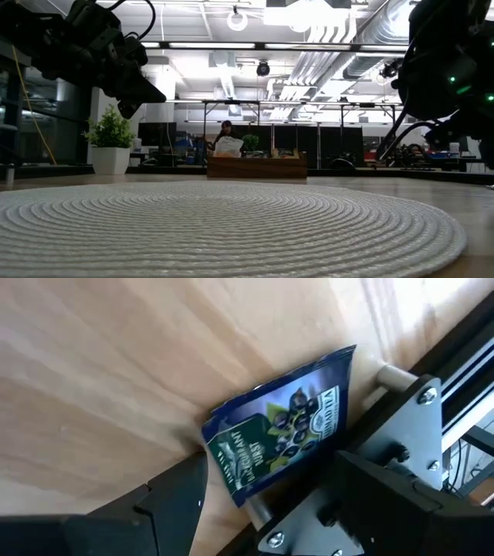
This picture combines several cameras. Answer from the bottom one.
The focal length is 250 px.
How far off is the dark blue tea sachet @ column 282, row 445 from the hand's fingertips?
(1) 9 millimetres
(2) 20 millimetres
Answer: 1
